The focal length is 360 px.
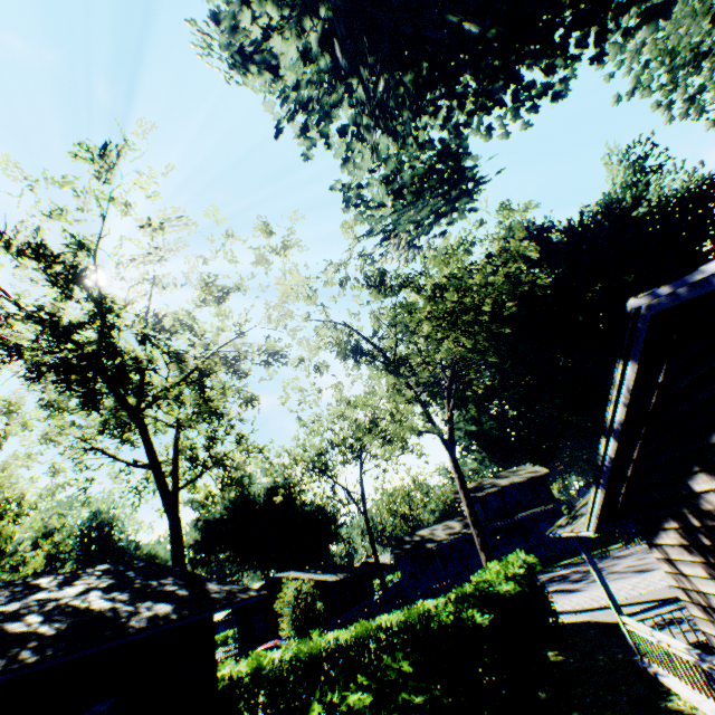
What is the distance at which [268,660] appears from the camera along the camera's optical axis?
56.6 feet

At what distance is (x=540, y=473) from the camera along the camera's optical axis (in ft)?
140

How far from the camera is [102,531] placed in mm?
76312

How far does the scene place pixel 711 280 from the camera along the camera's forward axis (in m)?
3.06

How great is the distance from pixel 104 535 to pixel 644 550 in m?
94.2

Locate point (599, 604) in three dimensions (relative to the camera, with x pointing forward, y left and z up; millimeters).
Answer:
(16359, -11068, -11324)

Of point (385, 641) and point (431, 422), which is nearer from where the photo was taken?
point (385, 641)

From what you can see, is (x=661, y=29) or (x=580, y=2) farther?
(x=661, y=29)

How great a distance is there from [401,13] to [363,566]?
60032 millimetres

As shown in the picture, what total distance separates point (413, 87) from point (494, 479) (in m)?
48.9

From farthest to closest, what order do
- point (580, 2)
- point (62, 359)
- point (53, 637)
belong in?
point (62, 359)
point (53, 637)
point (580, 2)

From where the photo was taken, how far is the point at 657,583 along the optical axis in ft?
54.2

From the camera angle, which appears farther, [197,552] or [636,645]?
[197,552]

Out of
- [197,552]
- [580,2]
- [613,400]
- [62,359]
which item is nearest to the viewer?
[613,400]

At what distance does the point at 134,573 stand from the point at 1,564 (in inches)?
1026

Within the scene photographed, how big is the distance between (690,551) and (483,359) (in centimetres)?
3132

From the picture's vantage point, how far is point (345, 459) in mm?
55844

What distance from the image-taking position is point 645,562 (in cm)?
2153

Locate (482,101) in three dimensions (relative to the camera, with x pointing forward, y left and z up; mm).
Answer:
(8055, -2807, 5777)

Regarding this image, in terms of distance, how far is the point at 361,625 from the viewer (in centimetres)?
1705

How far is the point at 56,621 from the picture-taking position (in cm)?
698

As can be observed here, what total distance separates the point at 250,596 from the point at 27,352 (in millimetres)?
14793

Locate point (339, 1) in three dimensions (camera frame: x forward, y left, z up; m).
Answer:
(4.54, 0.23, 4.52)
